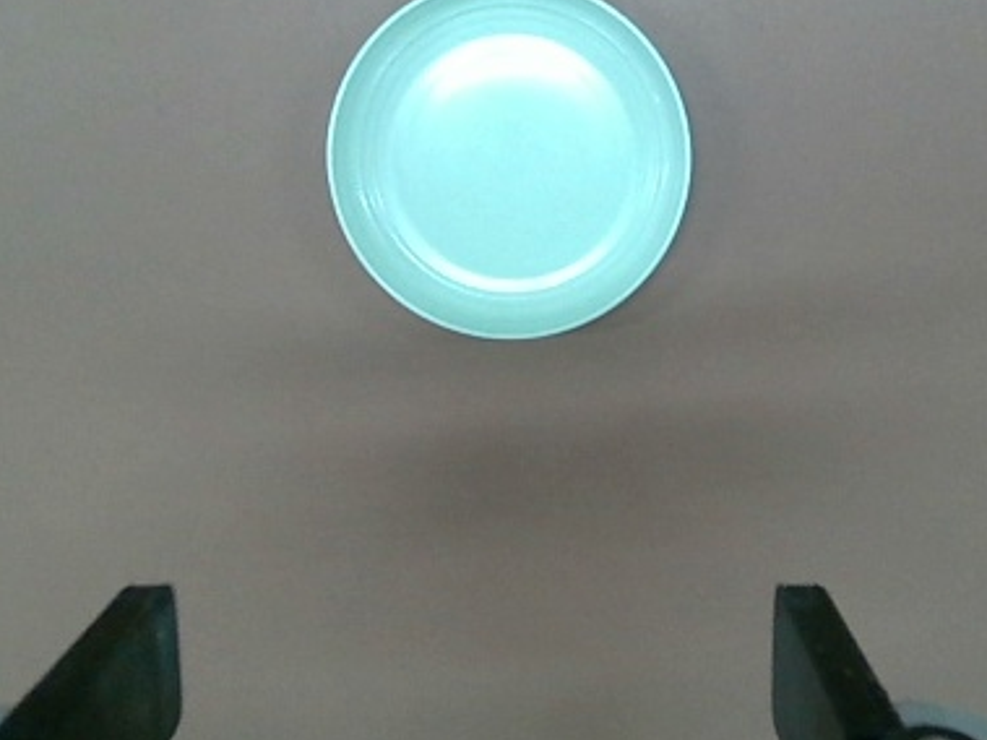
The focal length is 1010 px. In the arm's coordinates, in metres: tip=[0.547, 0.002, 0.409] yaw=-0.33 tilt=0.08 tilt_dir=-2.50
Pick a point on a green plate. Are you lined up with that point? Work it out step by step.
Green plate: pixel (509, 147)
Spot straight below the gripper: (556, 224)
Error right in the image ≈ -0.025 m
Error up in the image ≈ 0.043 m
Image right, in the arm's axes = (cos(yaw), sin(yaw)) = (cos(-0.33), sin(-0.33)) = (0.946, -0.324)
Image up, in the arm's axes = (-sin(yaw), cos(yaw)) = (0.324, 0.946)
Move = error right × image right + error up × image up = -0.025 × (0.946, -0.324) + 0.043 × (0.324, 0.946) = (-0.010, 0.049) m
Target = tip + move = (0.547, 0.002) + (-0.010, 0.049) = (0.537, 0.051) m
Length of the move = √((-0.010)² + 0.049²) = 0.050 m
Lined up (within 0.02 m)? 0.050 ≥ 0.02, so no
